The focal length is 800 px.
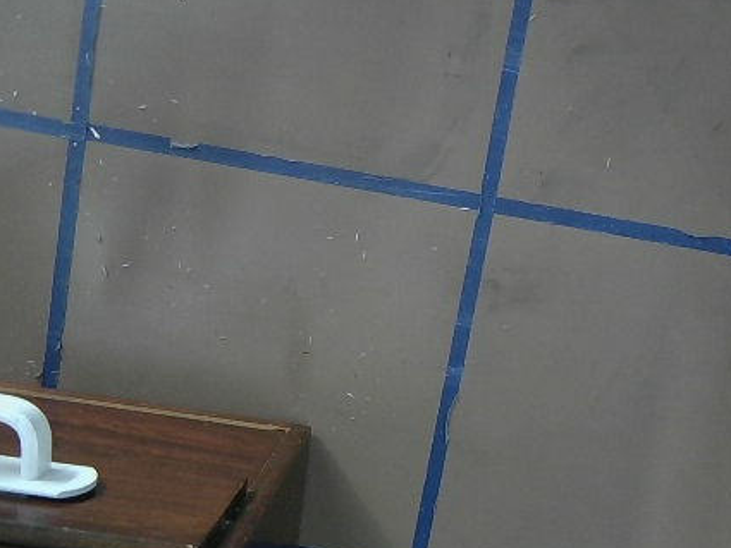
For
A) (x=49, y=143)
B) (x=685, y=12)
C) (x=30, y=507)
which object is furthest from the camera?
(x=49, y=143)

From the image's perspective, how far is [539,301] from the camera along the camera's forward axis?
1.558 feet

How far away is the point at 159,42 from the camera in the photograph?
0.482 metres

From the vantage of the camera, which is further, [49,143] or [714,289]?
[49,143]

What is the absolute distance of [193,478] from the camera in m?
0.391

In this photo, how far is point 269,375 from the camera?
1.625 ft

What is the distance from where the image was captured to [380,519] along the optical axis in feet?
1.632

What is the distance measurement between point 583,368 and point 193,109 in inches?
10.97

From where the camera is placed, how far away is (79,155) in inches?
19.42

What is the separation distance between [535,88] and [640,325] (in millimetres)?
154

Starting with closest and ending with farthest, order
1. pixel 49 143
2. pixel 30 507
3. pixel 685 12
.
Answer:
pixel 30 507 → pixel 685 12 → pixel 49 143

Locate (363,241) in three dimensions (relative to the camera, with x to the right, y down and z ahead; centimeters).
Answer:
(-0.1, -1.9, 48.2)

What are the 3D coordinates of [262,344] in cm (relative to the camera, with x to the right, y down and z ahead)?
(-6.3, 4.3, 49.4)

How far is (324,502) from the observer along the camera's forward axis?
1.639ft

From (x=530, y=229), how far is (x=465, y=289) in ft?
0.174

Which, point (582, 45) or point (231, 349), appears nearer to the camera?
point (582, 45)

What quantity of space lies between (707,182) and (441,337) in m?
0.182

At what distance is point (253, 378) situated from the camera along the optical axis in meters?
0.496

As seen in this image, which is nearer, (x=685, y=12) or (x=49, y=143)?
(x=685, y=12)

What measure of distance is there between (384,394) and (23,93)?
27.6 centimetres

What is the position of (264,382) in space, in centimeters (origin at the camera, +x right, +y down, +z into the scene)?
(-6.2, 6.7, 49.6)

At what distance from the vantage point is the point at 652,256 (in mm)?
466

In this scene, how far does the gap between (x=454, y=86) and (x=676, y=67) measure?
5.05 inches
